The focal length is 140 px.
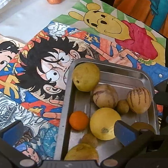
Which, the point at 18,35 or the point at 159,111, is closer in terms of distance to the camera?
the point at 159,111

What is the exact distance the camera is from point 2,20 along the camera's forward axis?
353mm

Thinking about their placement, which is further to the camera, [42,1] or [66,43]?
[42,1]

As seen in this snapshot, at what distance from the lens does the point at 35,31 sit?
35.5cm

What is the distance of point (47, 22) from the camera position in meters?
0.389

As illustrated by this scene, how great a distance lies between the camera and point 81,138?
238 millimetres

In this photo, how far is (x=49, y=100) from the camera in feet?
0.858

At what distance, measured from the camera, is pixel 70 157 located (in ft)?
0.592

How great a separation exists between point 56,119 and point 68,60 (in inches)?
5.65

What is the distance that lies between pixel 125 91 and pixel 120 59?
91mm

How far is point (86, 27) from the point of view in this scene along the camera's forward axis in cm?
40.9

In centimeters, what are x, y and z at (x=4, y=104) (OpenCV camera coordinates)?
(-14.6, 3.8, 23.0)

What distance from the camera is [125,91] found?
31.0cm

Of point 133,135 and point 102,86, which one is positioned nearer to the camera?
point 133,135

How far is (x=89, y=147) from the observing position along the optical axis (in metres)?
0.191

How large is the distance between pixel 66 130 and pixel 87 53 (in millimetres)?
198

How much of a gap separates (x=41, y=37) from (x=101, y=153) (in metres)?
0.306

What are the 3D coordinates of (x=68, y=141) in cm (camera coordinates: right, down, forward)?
(-2.6, 9.9, 22.8)

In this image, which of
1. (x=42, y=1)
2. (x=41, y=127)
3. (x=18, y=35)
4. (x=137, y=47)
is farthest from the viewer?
(x=42, y=1)

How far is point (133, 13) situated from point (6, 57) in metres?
0.697

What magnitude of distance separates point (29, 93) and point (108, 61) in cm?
20.4

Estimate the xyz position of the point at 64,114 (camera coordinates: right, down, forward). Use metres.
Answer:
(-0.033, 0.052, 0.242)

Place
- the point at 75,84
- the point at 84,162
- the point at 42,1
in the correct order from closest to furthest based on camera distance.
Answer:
the point at 84,162
the point at 75,84
the point at 42,1
